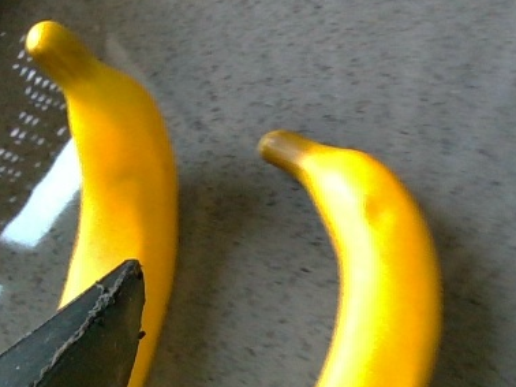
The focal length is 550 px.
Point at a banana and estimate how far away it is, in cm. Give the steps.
Location: (129, 212)
Edge pixels: (72, 250), (177, 237)
Apparent span = sqrt((177 - 72)^2 + (250 - 237)^2) = 106 px
Physical span ≈ 4.2 cm
Depth = focal length * physical span / apparent span = 550 * 4.2 / 106 = 21.8 cm
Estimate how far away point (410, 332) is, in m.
0.192
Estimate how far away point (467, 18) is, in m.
0.273
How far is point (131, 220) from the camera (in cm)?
21.6
